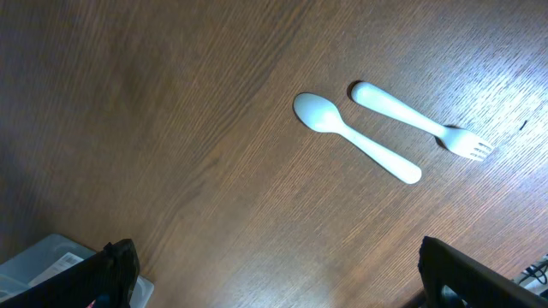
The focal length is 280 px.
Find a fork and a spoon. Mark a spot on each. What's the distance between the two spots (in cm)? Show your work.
Fork: pixel (463, 142), depth ≈ 27.7 cm
Spoon: pixel (317, 111), depth ≈ 28.2 cm
Difference across the image ≈ 15.0 cm
Depth difference = 28.2 - 27.7 = 0.5 cm
Straight-line distance = √(difference across the image² + depth difference²) = √(15.0² + 0.5²) = 15.0 cm
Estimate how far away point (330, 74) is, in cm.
27.8
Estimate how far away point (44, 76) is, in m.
0.312
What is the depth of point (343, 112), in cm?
29.0
